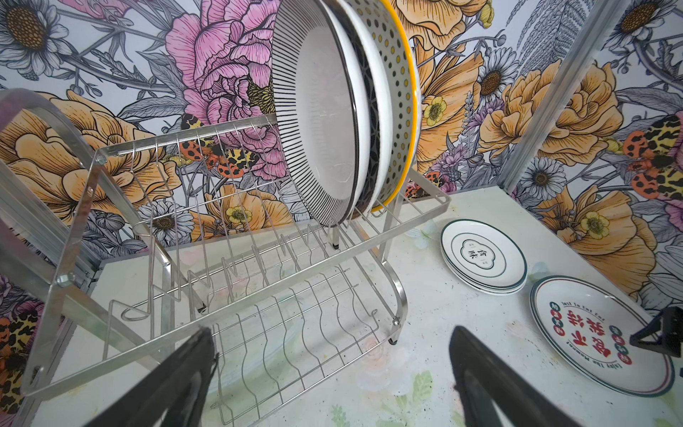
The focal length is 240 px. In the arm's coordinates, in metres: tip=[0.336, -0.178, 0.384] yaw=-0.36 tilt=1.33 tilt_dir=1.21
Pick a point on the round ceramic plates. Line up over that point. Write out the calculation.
Round ceramic plates: at (317, 122)
Going straight down, the gripper lands: below the image
Error right in the image ≈ -0.016 m
Error up in the image ≈ 0.248 m
Image right, in the arm's axes = (cos(yaw), sin(yaw)) = (cos(-0.36), sin(-0.36)) = (0.936, -0.352)
Image up, in the arm's axes = (-sin(yaw), cos(yaw)) = (0.352, 0.936)
Move = error right * image right + error up * image up = -0.016 * (0.936, -0.352) + 0.248 * (0.352, 0.936) = (0.072, 0.238) m
New position = tip + move = (0.336, -0.178) + (0.072, 0.238) = (0.408, 0.060) m
Length of the move = sqrt(0.072^2 + 0.238^2) = 0.249 m
Lined up before moving (within 0.02 m)? 0.249 >= 0.02, so no
